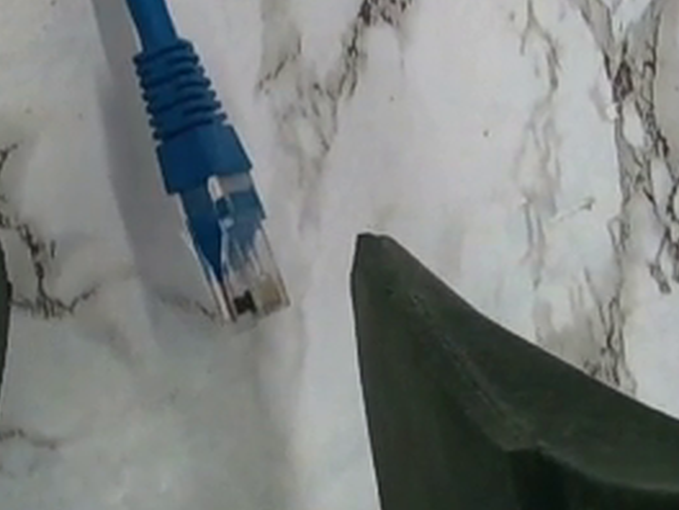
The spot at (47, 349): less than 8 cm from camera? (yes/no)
no
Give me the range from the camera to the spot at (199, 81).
14.7 cm
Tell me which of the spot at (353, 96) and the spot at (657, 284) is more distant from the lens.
the spot at (657, 284)
